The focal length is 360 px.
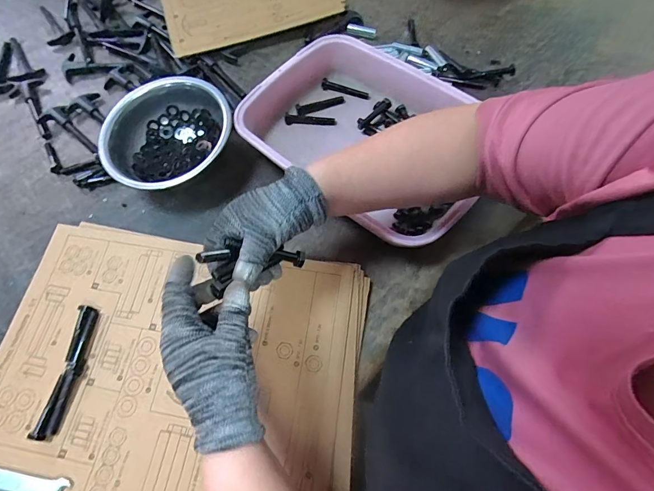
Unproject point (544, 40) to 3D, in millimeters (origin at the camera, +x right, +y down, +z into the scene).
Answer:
(366, -350, 620)

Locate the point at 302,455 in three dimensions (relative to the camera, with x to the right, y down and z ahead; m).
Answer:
(-0.025, 0.202, 0.357)

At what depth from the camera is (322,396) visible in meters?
0.38

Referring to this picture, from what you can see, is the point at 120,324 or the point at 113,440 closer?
the point at 113,440

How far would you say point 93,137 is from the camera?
0.53 m

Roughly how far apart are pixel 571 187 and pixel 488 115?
0.330 feet

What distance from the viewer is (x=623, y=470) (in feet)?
0.50

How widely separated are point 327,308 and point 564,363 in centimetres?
24.4

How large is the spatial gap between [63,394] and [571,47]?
34.37 inches

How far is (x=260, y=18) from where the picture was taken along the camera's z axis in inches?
23.71

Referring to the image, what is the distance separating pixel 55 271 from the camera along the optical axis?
41.6cm

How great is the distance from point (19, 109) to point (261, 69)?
0.41m

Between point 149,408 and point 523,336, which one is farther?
point 149,408

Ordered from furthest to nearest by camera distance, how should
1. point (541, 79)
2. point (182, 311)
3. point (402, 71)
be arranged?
1. point (541, 79)
2. point (402, 71)
3. point (182, 311)

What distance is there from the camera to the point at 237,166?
53.9 cm

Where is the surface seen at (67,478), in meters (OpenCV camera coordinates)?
(-0.251, 0.223, 0.341)

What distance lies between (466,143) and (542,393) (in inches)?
7.79

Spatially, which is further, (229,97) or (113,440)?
(229,97)

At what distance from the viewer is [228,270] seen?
0.31 m

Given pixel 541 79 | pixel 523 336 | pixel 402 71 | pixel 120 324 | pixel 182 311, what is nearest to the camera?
pixel 523 336

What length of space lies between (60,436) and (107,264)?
0.592 ft

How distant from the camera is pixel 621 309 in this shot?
7.21 inches

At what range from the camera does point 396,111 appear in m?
0.53
